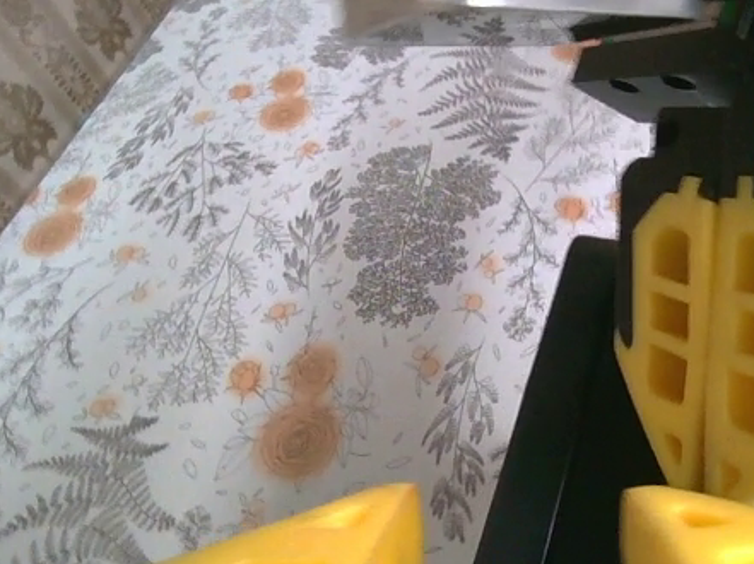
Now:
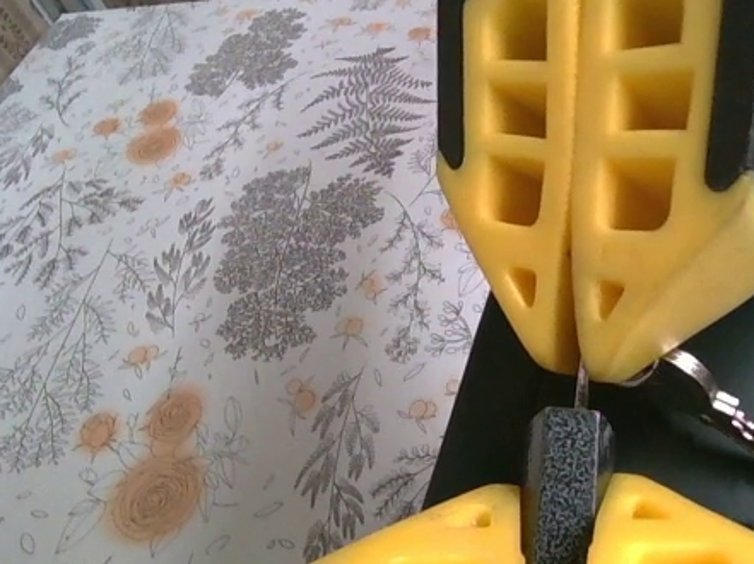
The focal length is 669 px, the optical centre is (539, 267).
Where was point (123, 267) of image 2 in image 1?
[261, 228]
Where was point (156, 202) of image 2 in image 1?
[288, 168]
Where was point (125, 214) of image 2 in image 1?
[261, 177]
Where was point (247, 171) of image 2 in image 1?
[371, 145]
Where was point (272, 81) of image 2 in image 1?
[393, 58]
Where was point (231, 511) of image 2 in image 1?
[365, 460]
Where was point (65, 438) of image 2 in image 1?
[217, 380]
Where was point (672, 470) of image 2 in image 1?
out of view
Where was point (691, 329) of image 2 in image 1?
moved
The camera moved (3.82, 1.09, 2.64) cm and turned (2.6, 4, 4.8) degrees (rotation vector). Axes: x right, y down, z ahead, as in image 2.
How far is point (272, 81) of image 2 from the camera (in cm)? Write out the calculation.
In image 1: (393, 58)
Lens distortion: small
With the camera's turn undone = (393, 58) rotated by (-2.6, -4, -4.8) degrees = (330, 102)
Parallax in x = 330 - 272 = 58 px
Pixels from centre = 330 - 539 = -209 px
Depth = (focal length * move right - pixels from centre * move ahead) / parallax = (669 * 3.82 - (-209) * 2.64) / 58 = (2555.58 - (-551.76)) / 58 = 3107.34 / 58 = 53.6 cm
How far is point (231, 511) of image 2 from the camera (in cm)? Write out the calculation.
In image 1: (365, 460)
Lens distortion: small
With the camera's turn undone = (365, 460) rotated by (-2.6, -4, -4.8) degrees = (330, 514)
Parallax in x = 330 - 231 = 99 px
Pixels from centre = 330 - 539 = -209 px
Depth = (focal length * move right - pixels from centre * move ahead) / parallax = (669 * 3.82 - (-209) * 2.64) / 99 = (2555.58 - (-551.76)) / 99 = 3107.34 / 99 = 31.4 cm
